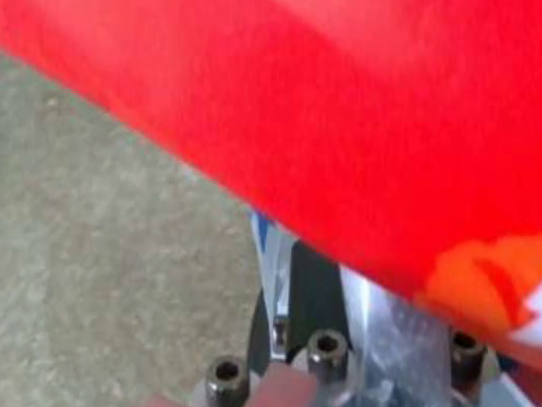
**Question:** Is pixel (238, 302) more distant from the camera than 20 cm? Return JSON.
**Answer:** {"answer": true}

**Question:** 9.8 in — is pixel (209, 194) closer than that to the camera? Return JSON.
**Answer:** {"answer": false}

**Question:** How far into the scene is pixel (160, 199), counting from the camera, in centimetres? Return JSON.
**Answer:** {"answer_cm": 42.8}

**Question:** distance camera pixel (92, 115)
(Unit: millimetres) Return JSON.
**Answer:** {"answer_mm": 445}

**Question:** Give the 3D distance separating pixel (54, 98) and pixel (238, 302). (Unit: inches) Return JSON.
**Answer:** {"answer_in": 8.1}

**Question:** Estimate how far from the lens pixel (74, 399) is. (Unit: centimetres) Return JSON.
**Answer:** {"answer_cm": 38.1}

